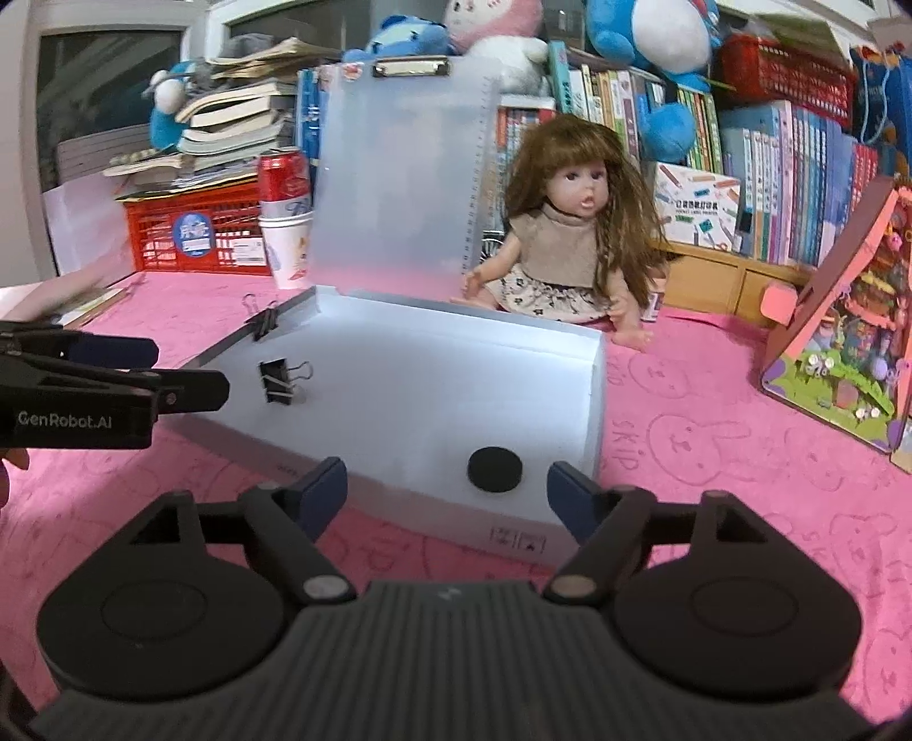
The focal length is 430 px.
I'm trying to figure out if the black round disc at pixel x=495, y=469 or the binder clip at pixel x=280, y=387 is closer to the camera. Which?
The black round disc

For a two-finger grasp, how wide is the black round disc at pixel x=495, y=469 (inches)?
1.3 in

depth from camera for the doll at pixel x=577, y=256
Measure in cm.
42.7 cm

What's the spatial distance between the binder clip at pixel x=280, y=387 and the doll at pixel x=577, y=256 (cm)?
32.0 cm

